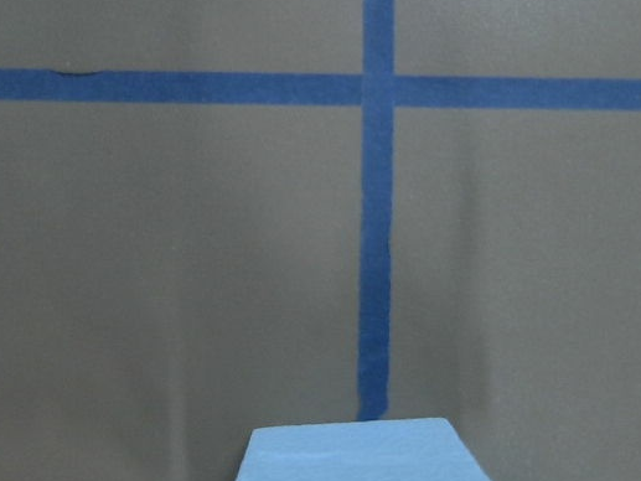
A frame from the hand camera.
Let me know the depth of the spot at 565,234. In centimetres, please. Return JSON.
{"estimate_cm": 18.2}

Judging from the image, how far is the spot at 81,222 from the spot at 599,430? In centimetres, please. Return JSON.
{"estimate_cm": 17.6}

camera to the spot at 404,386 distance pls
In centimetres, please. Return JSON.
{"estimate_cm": 18.2}

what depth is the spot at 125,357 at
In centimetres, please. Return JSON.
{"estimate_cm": 18.2}

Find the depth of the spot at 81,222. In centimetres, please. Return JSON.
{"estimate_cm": 18.2}

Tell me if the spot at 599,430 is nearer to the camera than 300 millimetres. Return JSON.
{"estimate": true}

